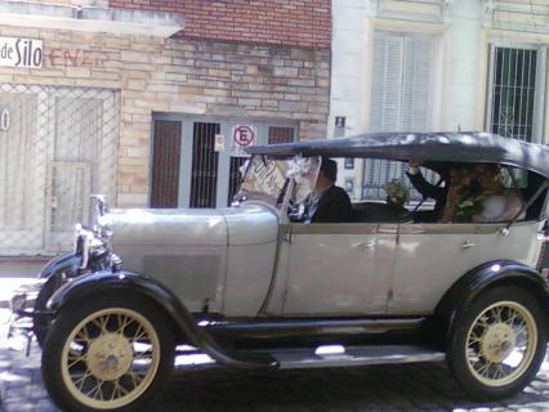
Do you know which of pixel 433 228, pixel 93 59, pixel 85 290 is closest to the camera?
pixel 85 290

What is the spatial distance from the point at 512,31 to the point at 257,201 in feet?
32.8

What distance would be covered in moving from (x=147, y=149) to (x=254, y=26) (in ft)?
8.72

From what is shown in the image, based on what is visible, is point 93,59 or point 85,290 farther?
point 93,59

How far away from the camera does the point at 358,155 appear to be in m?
5.98

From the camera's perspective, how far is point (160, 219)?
18.6 feet

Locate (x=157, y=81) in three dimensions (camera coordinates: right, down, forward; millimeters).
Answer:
(-1847, -1968, 13180)

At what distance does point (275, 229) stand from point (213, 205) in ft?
26.5

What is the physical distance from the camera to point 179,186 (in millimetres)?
13449

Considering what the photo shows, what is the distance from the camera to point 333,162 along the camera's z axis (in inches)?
245

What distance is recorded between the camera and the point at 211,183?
44.4 ft

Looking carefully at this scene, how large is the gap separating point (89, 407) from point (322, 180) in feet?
7.58

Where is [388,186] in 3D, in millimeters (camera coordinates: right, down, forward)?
(943, -165, 6804)

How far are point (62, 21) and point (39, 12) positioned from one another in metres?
0.44

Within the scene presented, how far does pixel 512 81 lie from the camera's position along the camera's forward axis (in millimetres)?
15125

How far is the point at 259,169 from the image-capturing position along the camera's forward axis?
6652 mm

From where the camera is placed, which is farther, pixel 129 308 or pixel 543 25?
pixel 543 25

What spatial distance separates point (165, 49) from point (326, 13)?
277 centimetres

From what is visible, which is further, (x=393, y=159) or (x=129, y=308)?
(x=393, y=159)

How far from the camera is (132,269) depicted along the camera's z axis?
5.51 m

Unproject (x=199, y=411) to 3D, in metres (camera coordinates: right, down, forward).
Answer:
(-0.52, 1.41, 5.63)

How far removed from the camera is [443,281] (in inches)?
241

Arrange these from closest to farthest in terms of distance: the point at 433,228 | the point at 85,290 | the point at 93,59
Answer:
the point at 85,290 → the point at 433,228 → the point at 93,59
